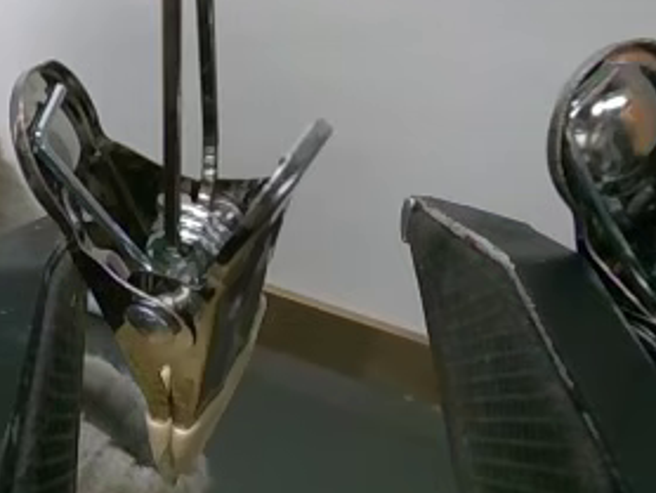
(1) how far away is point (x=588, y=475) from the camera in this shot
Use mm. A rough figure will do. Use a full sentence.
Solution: The image puts point (x=588, y=475) at a depth of 69 mm.
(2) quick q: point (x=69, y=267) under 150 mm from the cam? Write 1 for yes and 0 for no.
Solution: 1
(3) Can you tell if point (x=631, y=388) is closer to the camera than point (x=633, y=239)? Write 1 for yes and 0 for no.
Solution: 1
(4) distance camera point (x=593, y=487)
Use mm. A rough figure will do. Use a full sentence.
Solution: The z-distance from the camera to point (x=593, y=487) is 69 mm.
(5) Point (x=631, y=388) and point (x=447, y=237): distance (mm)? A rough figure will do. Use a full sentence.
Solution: The distance from point (x=631, y=388) to point (x=447, y=237) is 30 mm.
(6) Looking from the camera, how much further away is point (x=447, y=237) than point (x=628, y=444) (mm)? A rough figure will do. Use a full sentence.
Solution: Point (x=447, y=237) is farther from the camera than point (x=628, y=444) by 30 mm.
